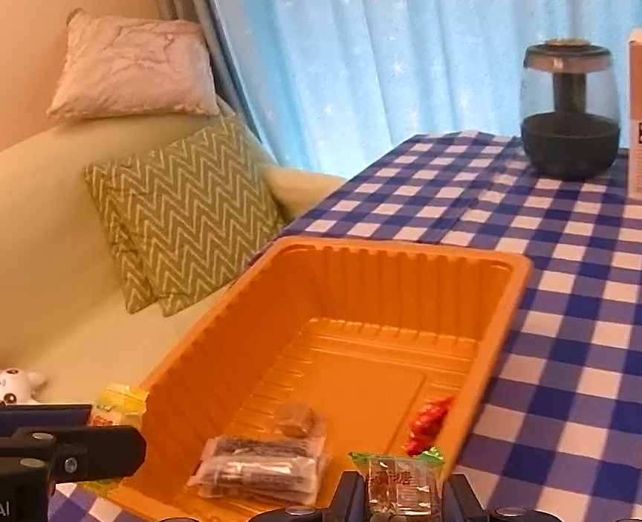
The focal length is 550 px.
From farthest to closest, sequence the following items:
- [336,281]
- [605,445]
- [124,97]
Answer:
[124,97] > [336,281] > [605,445]

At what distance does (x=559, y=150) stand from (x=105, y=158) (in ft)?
3.529

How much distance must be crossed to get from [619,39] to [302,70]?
0.819 metres

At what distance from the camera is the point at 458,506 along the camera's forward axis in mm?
102

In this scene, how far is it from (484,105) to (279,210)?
1.961 ft

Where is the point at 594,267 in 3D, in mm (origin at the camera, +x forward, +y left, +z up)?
(461, -245, 0)

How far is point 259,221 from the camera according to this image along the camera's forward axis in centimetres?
136.9

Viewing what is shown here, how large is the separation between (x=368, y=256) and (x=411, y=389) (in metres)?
0.114

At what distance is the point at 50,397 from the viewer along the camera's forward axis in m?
1.098

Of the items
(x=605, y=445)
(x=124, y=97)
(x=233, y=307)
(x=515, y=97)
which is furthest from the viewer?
(x=124, y=97)

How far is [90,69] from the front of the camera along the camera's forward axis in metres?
1.314

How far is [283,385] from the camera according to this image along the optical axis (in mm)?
424

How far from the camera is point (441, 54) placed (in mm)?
1069

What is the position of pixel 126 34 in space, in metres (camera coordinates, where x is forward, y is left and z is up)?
(1.407, 0.555, 0.646)

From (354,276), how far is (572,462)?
0.755 ft

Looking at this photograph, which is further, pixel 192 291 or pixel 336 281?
pixel 192 291

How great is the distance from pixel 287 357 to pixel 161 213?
905mm

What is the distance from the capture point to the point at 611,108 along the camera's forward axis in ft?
2.014

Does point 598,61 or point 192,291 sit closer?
point 598,61

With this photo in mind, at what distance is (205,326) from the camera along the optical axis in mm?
403

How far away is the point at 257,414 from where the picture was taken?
40.1cm

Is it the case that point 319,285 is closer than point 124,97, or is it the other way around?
point 319,285

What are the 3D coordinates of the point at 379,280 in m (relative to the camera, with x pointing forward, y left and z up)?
(0.447, -0.047, -0.016)
